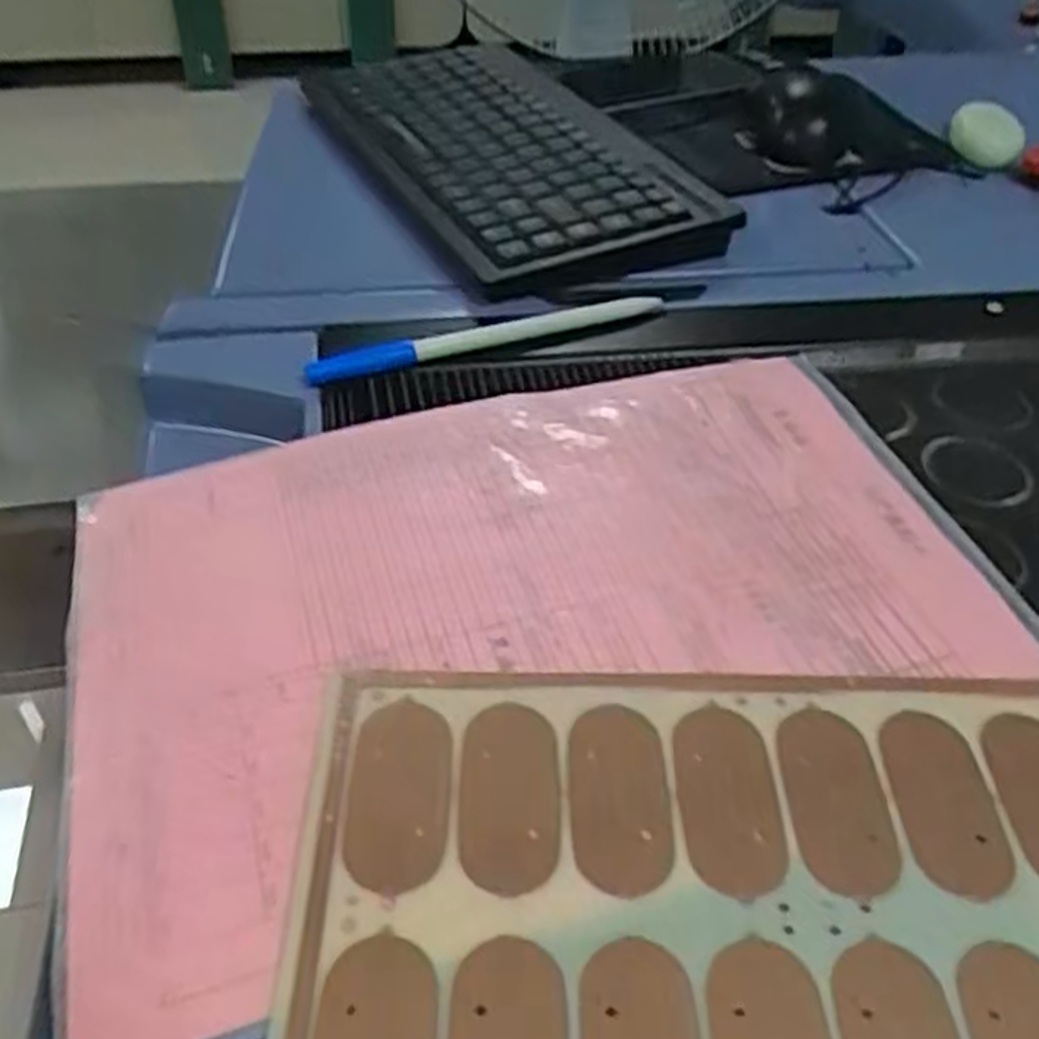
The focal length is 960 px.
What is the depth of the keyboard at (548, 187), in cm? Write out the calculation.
Endpoints: (302, 81), (743, 223)
Physical span ≈ 26.5 cm
Span in pixels = √((743 − 302)² + (223 − 81)²) = 463 px
Depth = focal length × physical span ÷ span in pixels = 960 × 26.5 ÷ 463 = 54.9 cm
